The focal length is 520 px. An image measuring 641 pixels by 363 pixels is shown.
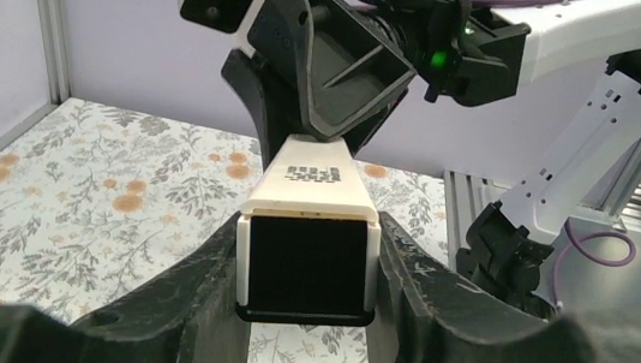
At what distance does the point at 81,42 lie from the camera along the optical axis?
0.92 m

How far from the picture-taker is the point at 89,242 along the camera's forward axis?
0.68m

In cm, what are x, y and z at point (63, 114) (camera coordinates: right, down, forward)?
(-45.4, -11.8, 90.3)

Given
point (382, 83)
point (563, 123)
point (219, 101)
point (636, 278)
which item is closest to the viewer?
point (382, 83)

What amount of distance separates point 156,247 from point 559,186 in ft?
1.64

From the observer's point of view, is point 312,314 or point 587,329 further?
point 312,314

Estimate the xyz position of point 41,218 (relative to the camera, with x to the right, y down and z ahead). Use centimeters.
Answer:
(-37.6, 4.9, 69.6)

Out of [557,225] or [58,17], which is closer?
[557,225]

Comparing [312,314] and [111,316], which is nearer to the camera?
[111,316]

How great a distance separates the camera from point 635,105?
49.7 cm

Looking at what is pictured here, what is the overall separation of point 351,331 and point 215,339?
1.861 feet

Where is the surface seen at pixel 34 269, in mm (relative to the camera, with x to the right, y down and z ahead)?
(-346, 106, 626)

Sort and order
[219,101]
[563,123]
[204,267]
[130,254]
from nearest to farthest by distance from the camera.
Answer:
[204,267]
[130,254]
[563,123]
[219,101]

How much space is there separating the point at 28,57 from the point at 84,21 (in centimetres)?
11.2

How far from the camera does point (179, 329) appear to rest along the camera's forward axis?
0.07m

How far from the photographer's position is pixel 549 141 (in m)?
0.88

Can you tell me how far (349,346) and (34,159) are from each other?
1.834ft

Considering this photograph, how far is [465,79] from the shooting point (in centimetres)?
37.4

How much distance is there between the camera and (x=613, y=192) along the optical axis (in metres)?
0.89

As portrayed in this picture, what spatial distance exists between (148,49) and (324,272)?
89.2 centimetres

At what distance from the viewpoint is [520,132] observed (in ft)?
2.89

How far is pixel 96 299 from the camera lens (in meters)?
0.61

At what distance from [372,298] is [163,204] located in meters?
0.69
